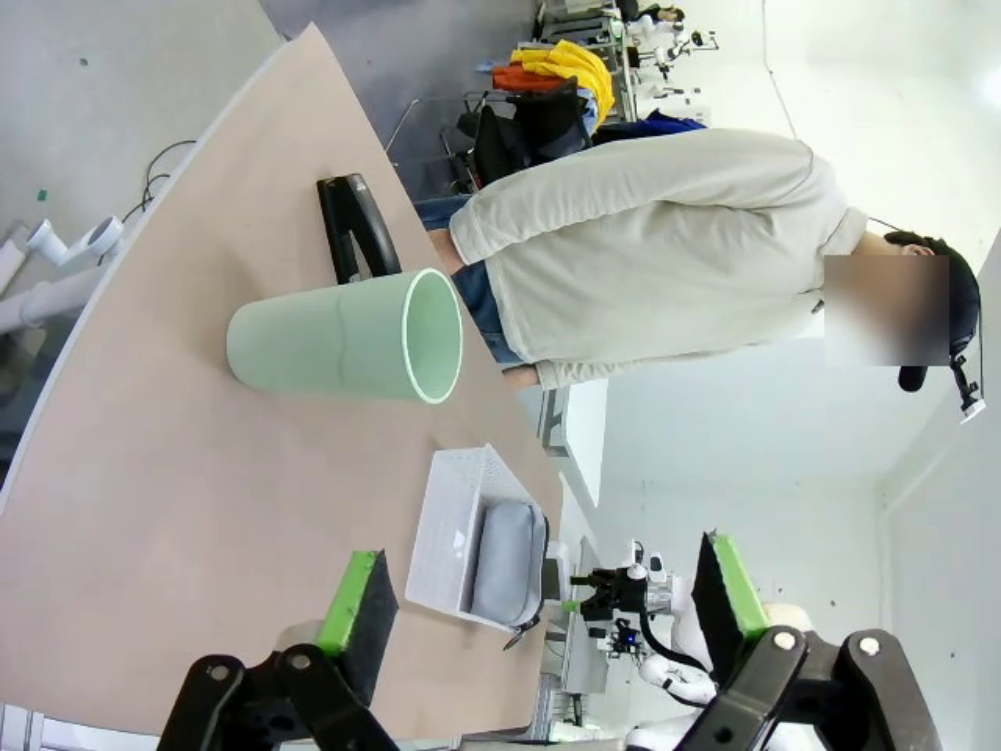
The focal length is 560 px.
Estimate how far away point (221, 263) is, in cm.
37.2
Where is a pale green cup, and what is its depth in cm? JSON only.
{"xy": [380, 337], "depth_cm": 32.5}
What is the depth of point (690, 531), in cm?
392.6
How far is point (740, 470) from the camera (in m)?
3.857
